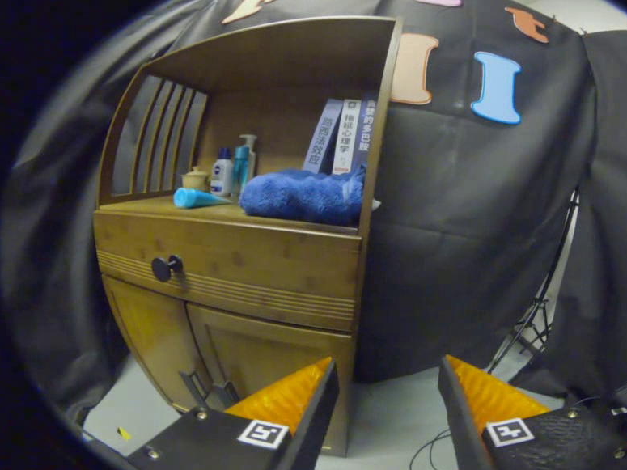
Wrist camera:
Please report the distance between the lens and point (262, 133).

69cm

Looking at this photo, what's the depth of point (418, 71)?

58cm

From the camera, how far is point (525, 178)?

56cm

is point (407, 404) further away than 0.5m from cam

Yes

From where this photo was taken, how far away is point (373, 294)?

76cm

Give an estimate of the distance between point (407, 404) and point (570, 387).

68cm

